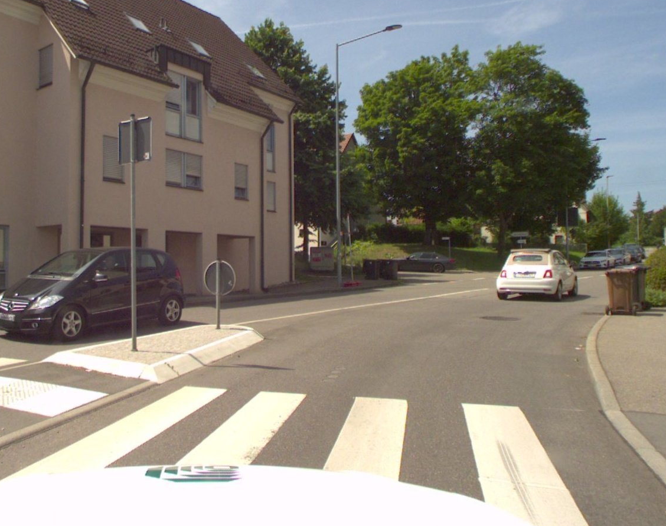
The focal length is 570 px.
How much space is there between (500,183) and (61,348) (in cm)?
4235

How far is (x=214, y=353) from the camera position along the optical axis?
26.4 ft

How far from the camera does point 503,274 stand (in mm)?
18508

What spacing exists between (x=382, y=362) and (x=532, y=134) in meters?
43.1

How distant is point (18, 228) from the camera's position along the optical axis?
50.1 feet

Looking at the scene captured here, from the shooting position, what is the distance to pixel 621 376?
7.28 meters

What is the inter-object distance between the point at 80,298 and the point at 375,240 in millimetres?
45561

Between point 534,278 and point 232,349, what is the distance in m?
11.8

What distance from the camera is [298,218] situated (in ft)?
109

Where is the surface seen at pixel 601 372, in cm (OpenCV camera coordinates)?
(284, 120, 743)

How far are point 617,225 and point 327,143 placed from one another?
57693 millimetres

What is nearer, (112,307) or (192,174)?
(112,307)

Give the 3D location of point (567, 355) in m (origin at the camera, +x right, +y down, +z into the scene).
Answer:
(3.07, 1.26, 9.10)

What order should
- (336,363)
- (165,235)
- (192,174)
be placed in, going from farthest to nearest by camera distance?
(192,174) > (165,235) > (336,363)

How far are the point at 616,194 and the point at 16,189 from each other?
78.7 m

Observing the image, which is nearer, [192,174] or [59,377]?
[59,377]

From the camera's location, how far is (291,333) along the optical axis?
10.5 m

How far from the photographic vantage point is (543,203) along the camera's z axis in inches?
2021

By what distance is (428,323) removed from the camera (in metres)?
12.4

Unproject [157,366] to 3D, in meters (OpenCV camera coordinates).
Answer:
(-2.13, 1.24, 6.65)

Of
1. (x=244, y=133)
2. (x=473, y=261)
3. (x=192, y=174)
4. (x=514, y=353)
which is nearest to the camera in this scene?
(x=514, y=353)

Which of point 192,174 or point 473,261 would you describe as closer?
point 192,174

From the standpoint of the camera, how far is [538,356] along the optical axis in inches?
352
